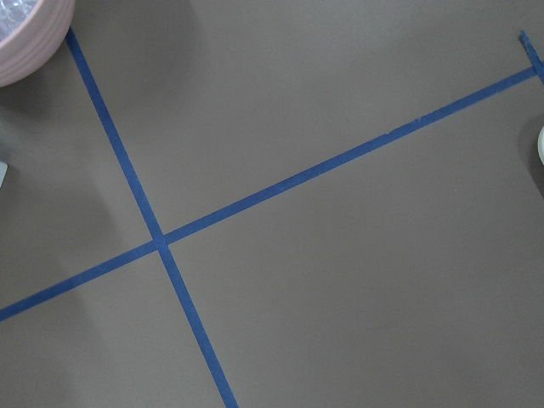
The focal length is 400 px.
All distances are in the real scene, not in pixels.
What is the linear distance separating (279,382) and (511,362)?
21.0cm

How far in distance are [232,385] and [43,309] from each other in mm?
179

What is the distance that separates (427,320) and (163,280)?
0.24 meters

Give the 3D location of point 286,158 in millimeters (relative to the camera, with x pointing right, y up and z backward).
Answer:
(13, 44, -367)

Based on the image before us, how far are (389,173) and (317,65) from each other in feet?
0.41

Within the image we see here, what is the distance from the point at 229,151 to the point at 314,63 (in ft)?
0.39

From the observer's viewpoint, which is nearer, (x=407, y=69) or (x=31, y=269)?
(x=31, y=269)

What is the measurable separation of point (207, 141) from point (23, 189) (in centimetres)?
17.2

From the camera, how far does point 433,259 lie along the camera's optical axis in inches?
14.24

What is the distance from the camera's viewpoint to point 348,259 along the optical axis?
1.180 ft

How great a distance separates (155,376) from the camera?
345mm

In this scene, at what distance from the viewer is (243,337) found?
351mm

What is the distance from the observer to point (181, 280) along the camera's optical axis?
1.162 ft

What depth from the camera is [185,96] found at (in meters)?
0.37

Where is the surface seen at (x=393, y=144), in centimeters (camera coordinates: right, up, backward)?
(11.4, 5.8, -37.1)

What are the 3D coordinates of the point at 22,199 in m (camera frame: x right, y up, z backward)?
(-0.226, 0.006, -0.357)

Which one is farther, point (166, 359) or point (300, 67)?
point (300, 67)

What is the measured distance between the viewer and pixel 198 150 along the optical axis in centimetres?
36.6

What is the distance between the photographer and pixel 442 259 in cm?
36.2

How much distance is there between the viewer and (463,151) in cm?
37.3
